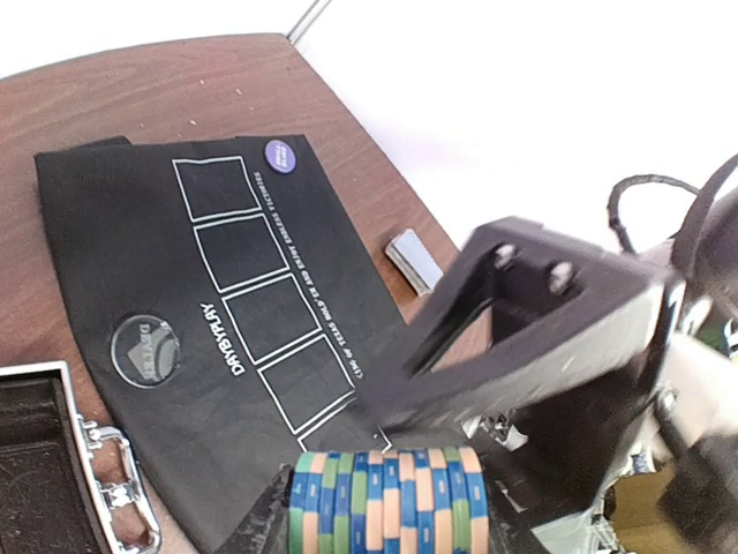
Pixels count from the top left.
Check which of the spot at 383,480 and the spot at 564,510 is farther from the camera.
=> the spot at 564,510
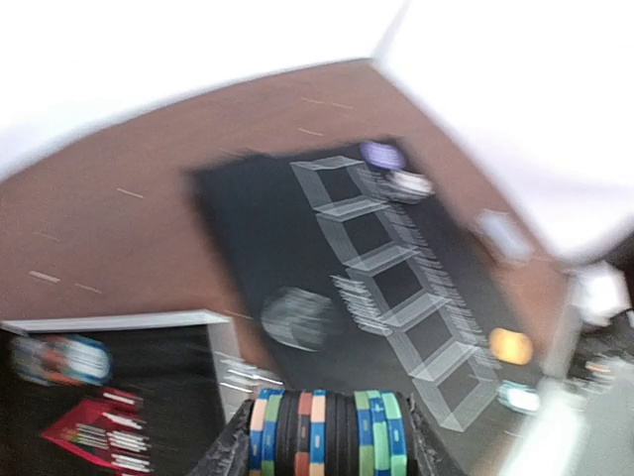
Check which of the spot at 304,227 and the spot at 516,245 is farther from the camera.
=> the spot at 516,245
